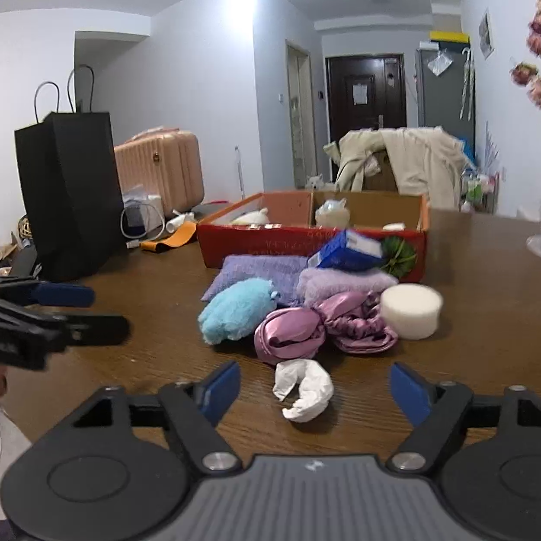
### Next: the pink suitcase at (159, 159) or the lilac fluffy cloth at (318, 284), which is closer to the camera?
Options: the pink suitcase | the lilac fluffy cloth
the lilac fluffy cloth

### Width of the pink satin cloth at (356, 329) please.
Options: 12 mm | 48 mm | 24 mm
48 mm

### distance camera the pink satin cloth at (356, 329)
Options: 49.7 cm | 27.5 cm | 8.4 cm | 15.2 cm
27.5 cm

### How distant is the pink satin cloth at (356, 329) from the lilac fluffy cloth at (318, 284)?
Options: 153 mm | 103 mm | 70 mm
70 mm

